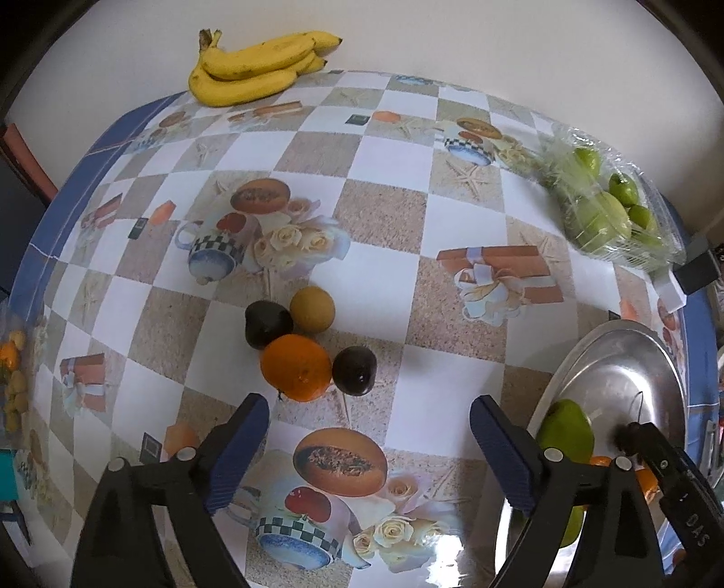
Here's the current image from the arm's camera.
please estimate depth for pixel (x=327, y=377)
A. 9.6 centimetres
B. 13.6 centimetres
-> B.
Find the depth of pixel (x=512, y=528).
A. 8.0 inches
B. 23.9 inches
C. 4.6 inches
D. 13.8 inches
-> C.
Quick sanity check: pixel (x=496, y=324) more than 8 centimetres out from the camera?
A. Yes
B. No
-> A.
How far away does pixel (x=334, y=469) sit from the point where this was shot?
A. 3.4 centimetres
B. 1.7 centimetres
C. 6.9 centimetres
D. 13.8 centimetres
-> D.
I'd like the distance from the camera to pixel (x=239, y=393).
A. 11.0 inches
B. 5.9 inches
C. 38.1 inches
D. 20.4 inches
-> B.
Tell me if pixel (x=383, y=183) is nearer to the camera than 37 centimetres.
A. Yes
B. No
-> A.
